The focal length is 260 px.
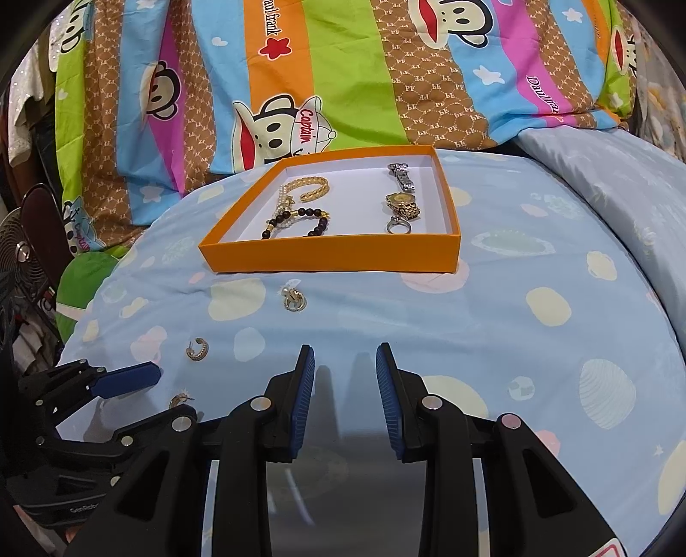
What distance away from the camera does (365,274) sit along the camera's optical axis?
0.185 meters

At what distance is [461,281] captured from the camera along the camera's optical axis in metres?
0.166

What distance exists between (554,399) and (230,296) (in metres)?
0.228

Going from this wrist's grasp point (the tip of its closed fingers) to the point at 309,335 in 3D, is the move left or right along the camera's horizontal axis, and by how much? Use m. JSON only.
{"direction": "left", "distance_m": 0.022}

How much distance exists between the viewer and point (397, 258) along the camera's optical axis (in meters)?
0.173

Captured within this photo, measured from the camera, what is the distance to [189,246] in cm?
27.6

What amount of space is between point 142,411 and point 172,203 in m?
0.578

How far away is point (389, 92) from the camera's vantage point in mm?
382

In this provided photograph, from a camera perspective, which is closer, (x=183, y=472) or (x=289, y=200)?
(x=183, y=472)

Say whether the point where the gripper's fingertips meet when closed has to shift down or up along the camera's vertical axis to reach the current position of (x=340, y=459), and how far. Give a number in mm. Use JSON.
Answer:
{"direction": "down", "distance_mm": 43}

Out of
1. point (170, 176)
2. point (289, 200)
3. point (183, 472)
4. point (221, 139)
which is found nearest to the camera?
point (183, 472)

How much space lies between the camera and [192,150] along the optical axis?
1.615ft

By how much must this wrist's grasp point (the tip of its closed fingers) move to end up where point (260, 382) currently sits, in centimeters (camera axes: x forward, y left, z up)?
(1.3, 5.0, -1.8)

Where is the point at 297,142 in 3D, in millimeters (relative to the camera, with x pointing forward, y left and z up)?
(426, 86, 266)

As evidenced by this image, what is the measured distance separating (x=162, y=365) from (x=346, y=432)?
149 mm

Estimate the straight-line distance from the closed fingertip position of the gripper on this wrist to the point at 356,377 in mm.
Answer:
13

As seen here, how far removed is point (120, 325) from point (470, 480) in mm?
312

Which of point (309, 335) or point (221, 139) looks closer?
point (309, 335)

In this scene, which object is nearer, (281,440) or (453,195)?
(281,440)

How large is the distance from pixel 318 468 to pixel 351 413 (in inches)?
1.28

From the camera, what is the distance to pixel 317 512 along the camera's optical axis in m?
0.087

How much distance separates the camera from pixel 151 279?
0.813ft

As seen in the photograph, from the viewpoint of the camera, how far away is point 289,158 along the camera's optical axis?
13.19 inches

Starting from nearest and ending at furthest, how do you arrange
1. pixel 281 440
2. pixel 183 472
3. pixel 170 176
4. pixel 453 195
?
pixel 183 472
pixel 281 440
pixel 453 195
pixel 170 176

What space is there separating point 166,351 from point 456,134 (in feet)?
1.564

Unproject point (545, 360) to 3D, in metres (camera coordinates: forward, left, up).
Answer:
(0.113, -0.112, -0.040)

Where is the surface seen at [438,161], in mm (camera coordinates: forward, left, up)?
(246, -99, 135)
